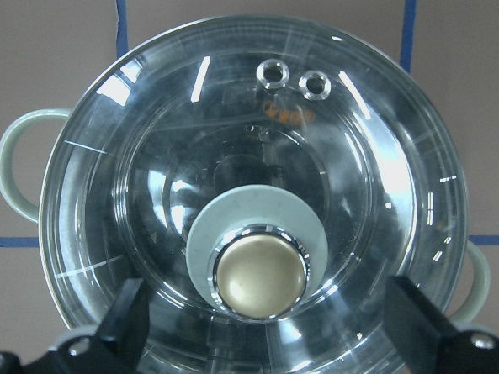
### From the fingertips, how would one move along the gripper's axes to arrive at the knob at x=262, y=274?
0.1 cm left, 0.5 cm up and 0.2 cm forward.

